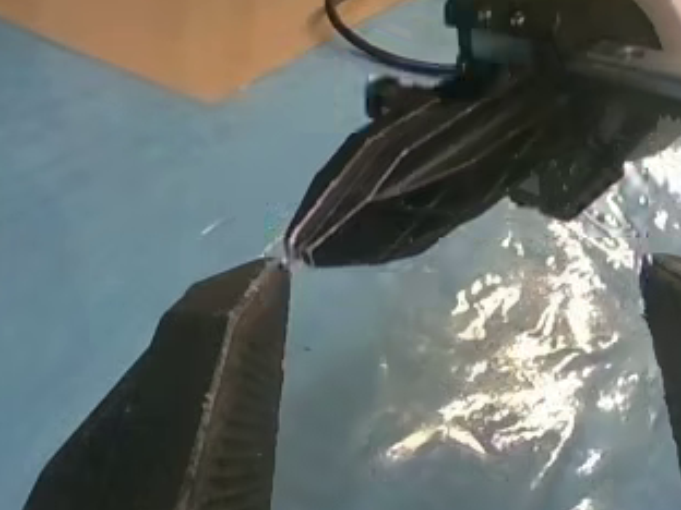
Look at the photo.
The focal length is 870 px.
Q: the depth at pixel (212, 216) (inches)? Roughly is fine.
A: 14 inches.
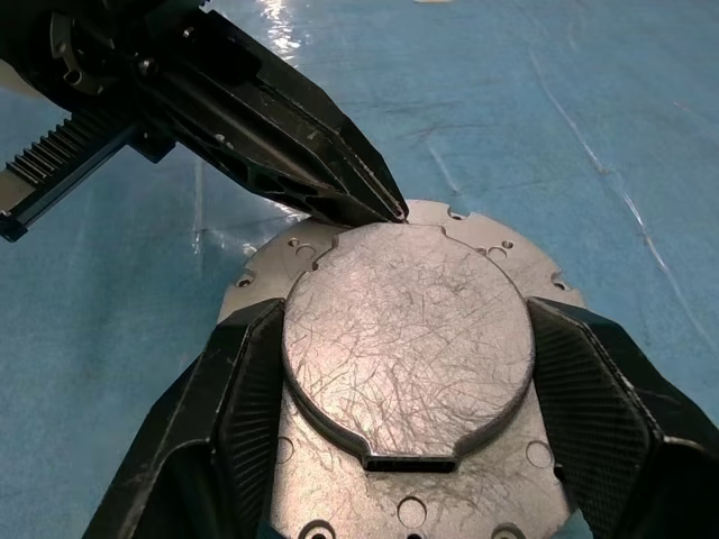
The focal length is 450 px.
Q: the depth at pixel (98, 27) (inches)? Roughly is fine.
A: 4 inches.
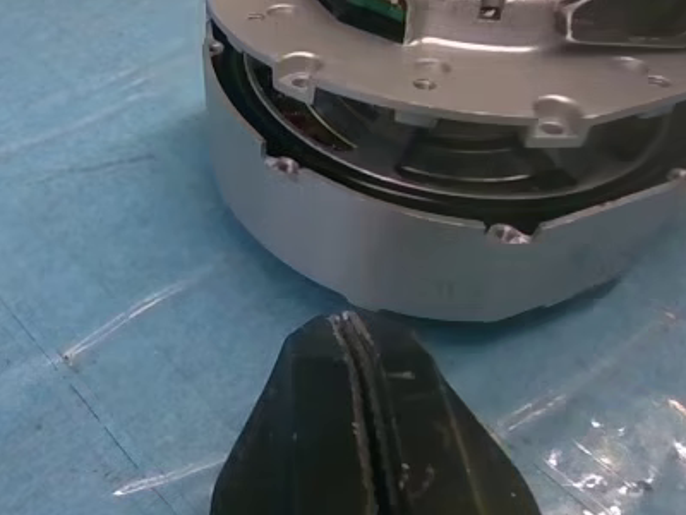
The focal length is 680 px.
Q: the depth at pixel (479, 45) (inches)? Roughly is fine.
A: 4 inches.
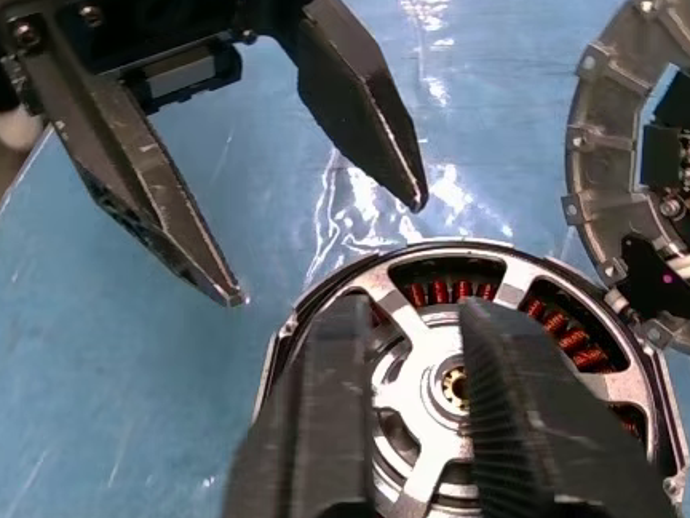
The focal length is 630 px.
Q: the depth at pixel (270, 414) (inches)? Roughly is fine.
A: 3 inches.
